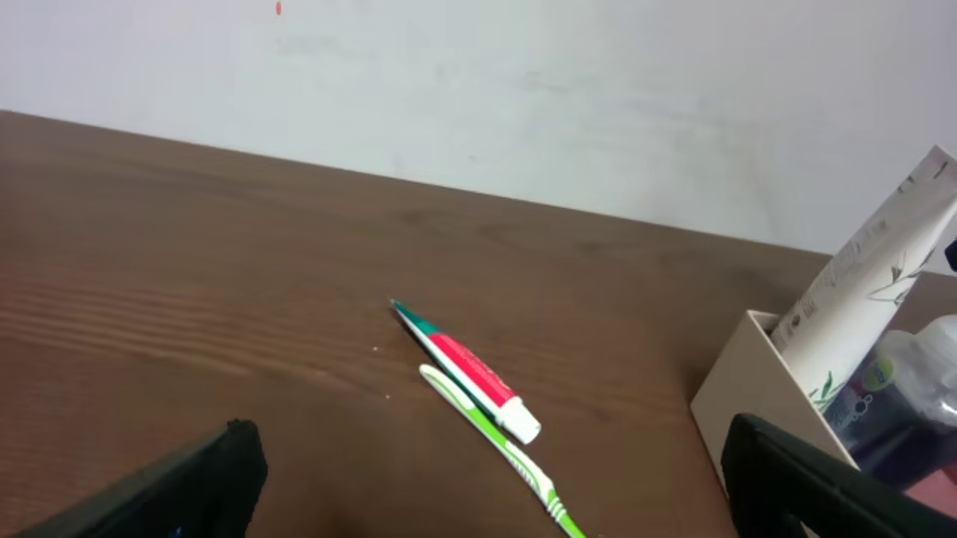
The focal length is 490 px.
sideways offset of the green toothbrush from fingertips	Right by 3 cm
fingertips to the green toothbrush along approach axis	12 cm
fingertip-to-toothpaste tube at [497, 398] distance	22 cm
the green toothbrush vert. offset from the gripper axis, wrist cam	Down by 16 cm
